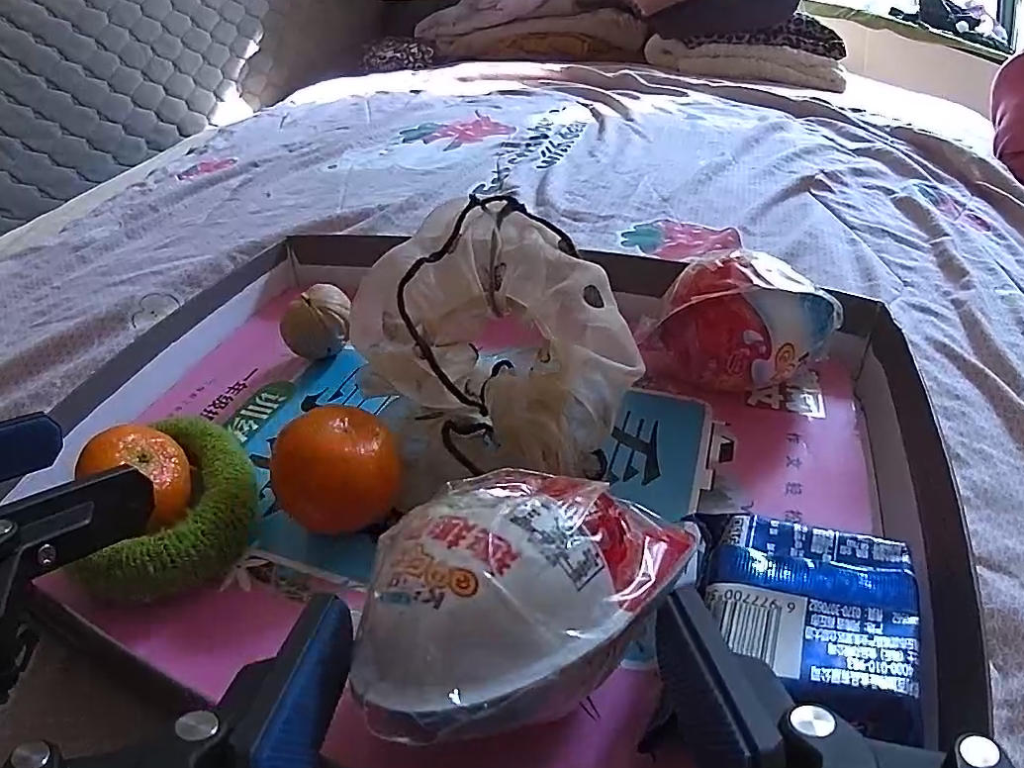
<question>Relative to the blue packet seen at (819, 604), is the camera's pointing error a leftward one?</question>
<answer>Yes</answer>
<question>Suppose someone mistakenly exchanged the positions of the blue packet seen at (819, 604) and the snack seen at (512, 591). Would the snack seen at (512, 591) end up on the right or left of the blue packet seen at (819, 604) from this camera's view?</question>
<answer>Right</answer>
